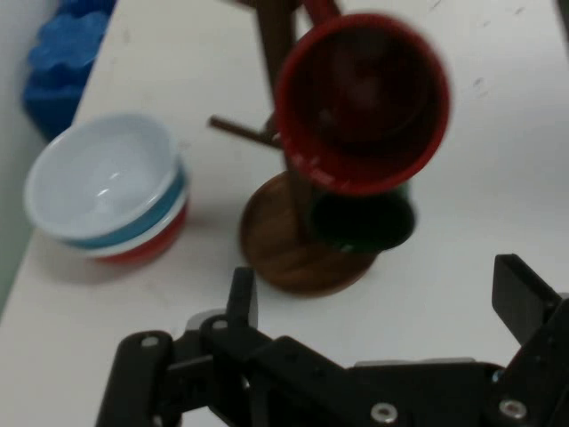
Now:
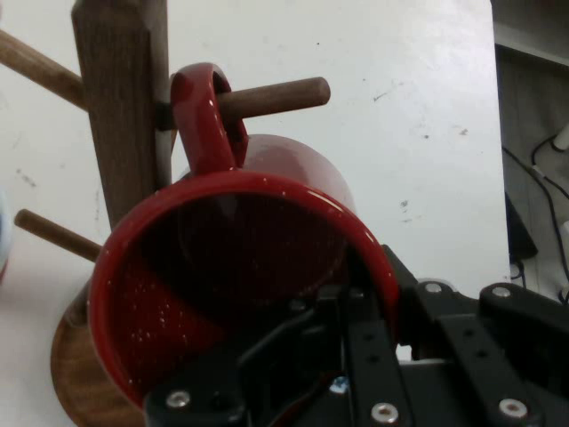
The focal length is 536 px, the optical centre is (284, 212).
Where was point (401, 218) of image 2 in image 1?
[479, 93]
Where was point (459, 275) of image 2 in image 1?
[541, 123]
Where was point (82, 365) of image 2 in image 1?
[262, 242]
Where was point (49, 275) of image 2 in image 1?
[220, 199]
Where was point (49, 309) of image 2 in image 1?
[227, 219]
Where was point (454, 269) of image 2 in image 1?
[536, 120]
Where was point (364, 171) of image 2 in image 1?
hidden
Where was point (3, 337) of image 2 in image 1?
[203, 243]
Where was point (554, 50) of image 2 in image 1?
out of view
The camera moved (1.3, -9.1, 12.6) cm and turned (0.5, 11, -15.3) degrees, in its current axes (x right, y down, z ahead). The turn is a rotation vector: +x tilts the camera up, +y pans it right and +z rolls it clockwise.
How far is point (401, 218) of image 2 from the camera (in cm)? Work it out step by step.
In image 1: (479, 93)
Lens distortion: small
Corrected for the turn = (479, 93) rotated by (-0.5, -11, 15.3) degrees = (392, 143)
Disparity in y = 143 − 218 = -75 px
Pixels from centre = 143 − 212 = -69 px
Depth = (focal length × move down − pixels from centre × move ahead) ÷ disparity = (536 × (-9.1) − (-69) × 12.6) ÷ (-75) = (-4877.6 − (-869.4)) ÷ (-75) = -4008.2 ÷ (-75) = 53.4 cm
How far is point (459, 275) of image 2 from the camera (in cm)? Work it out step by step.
In image 1: (541, 123)
Lens distortion: small
Corrected for the turn = (541, 123) rotated by (-0.5, -11, 15.3) degrees = (437, 187)
Disparity in y = 187 − 275 = -88 px
Pixels from centre = 187 − 212 = -25 px
Depth = (focal length × move down − pixels from centre × move ahead) ÷ disparity = (536 × (-9.1) − (-25) × 12.6) ÷ (-88) = (-4877.6 − (-315)) ÷ (-88) = -4562.6 ÷ (-88) = 51.8 cm
